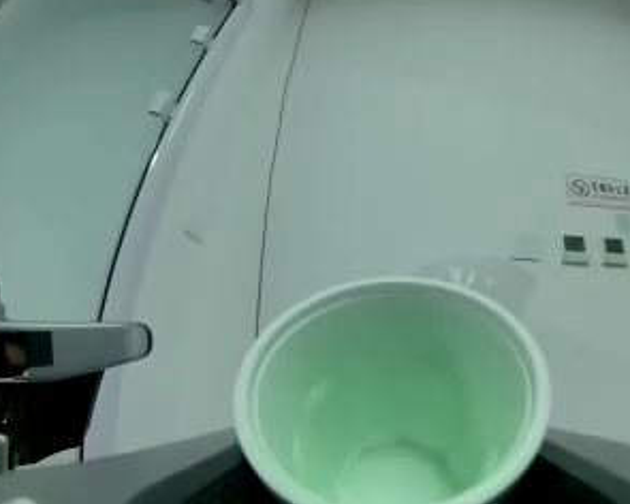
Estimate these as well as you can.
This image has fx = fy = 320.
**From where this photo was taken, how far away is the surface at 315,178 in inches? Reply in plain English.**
From the lens, the surface at 315,178 is about 42.2 inches away.

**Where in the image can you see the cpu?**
I don't see any cpu in this image.

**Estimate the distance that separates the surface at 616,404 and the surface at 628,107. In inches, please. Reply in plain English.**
The distance from the surface at 616,404 to the surface at 628,107 is 45.3 inches.

